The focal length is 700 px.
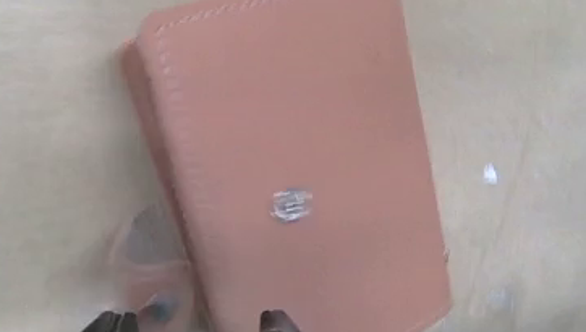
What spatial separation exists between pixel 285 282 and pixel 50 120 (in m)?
0.074

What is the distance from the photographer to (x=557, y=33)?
0.753 feet

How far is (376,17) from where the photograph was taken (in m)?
0.186

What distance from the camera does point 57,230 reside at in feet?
0.588

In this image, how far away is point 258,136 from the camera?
0.175m

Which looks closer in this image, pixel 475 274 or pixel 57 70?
pixel 57 70

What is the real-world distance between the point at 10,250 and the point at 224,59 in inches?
2.94

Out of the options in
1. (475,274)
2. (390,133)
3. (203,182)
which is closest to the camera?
(203,182)

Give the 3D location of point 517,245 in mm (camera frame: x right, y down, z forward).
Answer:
(74, 27, 239)

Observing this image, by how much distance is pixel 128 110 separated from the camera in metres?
0.181

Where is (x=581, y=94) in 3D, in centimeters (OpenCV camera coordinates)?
(9.4, -2.3, 23.8)

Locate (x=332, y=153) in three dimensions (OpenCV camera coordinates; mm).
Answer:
(10, -3, 187)

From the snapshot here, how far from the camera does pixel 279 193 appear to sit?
0.589 ft

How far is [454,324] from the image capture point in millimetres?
235

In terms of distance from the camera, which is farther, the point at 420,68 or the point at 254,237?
the point at 420,68

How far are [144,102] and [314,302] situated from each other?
0.070 meters

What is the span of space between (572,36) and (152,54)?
0.141 metres

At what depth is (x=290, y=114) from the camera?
179 millimetres

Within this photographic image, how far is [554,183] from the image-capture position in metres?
0.240

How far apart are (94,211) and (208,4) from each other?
62mm

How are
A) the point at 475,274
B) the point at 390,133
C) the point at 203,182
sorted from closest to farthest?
the point at 203,182 < the point at 390,133 < the point at 475,274

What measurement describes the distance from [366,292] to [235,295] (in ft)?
0.135

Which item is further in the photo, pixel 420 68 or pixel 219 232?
pixel 420 68
